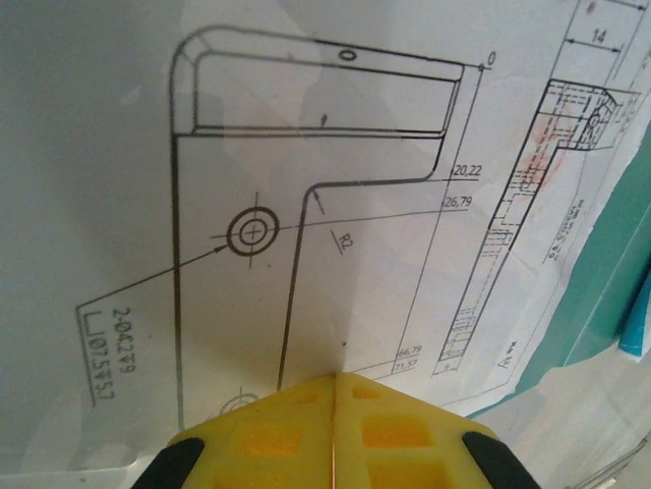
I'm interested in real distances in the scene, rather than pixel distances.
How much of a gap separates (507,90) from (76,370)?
8.8 centimetres

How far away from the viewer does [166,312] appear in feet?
0.211

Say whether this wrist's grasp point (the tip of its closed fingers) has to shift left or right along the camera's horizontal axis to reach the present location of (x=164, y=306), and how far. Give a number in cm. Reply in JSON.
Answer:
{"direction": "left", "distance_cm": 2.7}

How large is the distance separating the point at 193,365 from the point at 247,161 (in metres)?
0.039

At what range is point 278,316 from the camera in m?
0.075

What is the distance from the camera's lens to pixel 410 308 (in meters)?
0.092

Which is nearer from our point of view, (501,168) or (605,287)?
(501,168)

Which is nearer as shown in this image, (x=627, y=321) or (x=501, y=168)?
(x=501, y=168)

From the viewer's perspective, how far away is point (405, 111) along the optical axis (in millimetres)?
65

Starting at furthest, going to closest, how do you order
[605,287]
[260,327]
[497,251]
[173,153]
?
[605,287]
[497,251]
[260,327]
[173,153]

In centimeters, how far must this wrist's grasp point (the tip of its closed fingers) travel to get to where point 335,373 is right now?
0.7

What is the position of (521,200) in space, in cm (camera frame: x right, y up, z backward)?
(4.6, 1.0, -9.3)

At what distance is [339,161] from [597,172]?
0.081 m

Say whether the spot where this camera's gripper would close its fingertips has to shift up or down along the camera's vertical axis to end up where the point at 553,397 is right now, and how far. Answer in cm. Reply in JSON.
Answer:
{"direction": "down", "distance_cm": 4.0}

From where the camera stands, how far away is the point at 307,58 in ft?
0.179

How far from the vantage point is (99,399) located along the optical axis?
0.066 metres

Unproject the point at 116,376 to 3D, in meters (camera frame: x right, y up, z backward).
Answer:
(-0.035, -0.022, -0.066)

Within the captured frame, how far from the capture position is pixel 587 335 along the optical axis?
0.555 feet

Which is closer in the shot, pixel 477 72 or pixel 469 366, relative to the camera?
pixel 477 72

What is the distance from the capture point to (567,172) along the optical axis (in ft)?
0.319

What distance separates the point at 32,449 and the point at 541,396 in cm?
19.0

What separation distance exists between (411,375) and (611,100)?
0.271ft

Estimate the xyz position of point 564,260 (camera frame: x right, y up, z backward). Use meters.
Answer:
(0.074, -0.005, -0.123)

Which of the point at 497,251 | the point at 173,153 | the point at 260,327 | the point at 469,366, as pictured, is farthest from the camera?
the point at 469,366

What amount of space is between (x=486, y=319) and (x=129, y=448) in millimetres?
93

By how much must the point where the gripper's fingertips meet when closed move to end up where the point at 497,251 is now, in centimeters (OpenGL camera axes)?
(4.1, 3.3, -0.5)

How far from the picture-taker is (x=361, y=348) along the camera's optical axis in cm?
9.2
